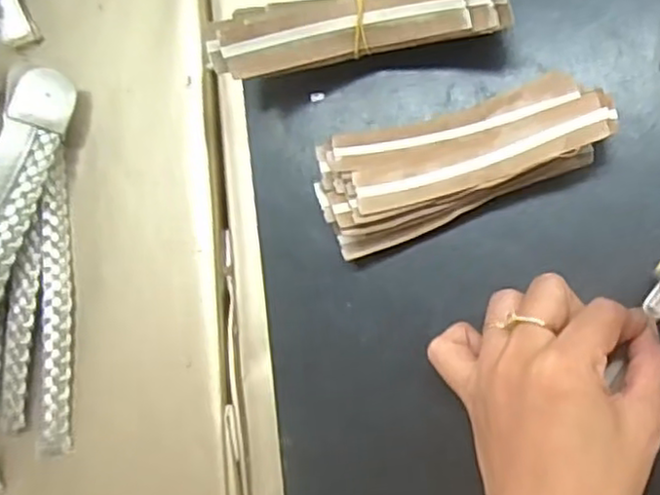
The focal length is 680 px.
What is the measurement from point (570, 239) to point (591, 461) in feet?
0.372

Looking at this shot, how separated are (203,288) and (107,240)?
0.060 metres

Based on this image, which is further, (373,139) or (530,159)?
(373,139)

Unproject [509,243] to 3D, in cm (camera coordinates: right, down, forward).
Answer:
(8.9, -0.2, 32.6)

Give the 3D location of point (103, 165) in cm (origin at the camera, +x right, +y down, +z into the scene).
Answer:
(-12.1, -4.7, 41.8)

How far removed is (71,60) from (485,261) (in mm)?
269

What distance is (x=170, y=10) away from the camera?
0.423 metres

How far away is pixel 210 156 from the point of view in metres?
0.406

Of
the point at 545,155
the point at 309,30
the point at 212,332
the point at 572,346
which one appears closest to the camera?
the point at 572,346

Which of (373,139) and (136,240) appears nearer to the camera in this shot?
(373,139)

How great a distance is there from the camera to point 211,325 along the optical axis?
39.0 centimetres

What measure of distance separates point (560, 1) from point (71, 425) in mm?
340

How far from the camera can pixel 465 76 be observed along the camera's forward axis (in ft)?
1.132

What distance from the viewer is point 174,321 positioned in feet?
1.286

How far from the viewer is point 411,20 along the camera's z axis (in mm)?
323

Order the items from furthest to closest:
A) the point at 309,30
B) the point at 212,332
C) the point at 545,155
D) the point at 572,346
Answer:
1. the point at 212,332
2. the point at 309,30
3. the point at 545,155
4. the point at 572,346

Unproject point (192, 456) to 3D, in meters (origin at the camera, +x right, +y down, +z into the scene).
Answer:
(-0.066, 0.107, 0.376)

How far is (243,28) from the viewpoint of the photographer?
0.337 m

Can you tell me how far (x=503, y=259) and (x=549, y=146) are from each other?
0.199 feet

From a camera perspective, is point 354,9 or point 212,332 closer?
point 354,9

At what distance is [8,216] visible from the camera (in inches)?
15.68

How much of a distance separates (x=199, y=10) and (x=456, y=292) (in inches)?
8.97

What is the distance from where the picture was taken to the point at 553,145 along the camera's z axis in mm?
298
